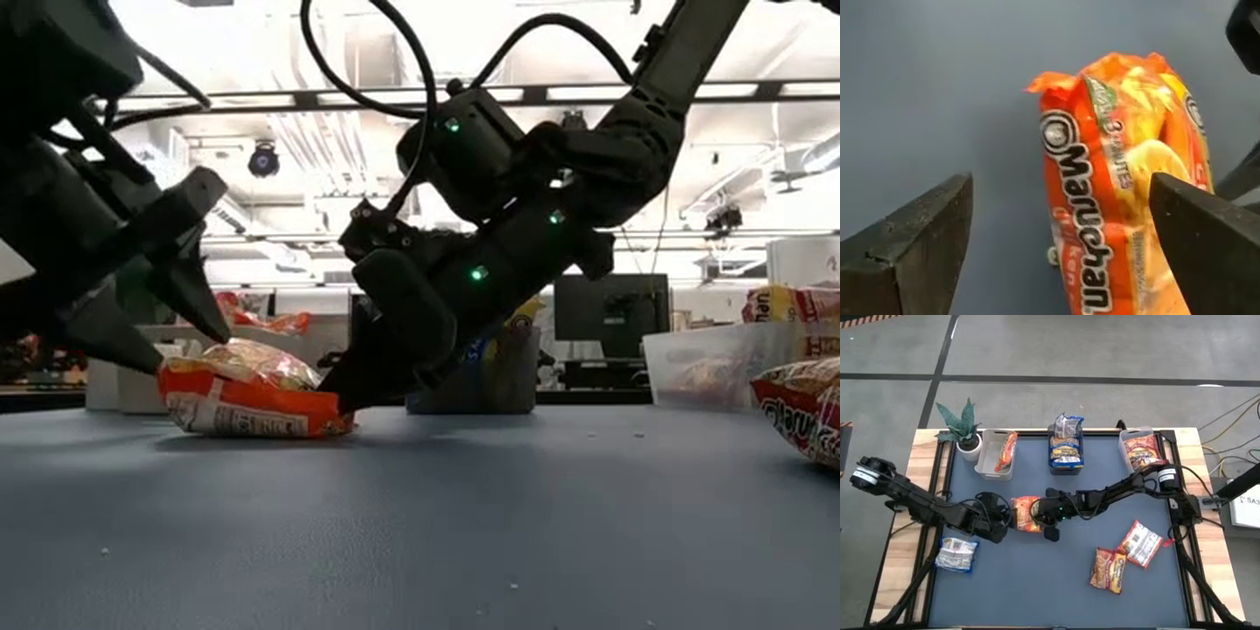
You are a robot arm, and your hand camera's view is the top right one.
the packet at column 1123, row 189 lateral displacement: 18 millimeters right
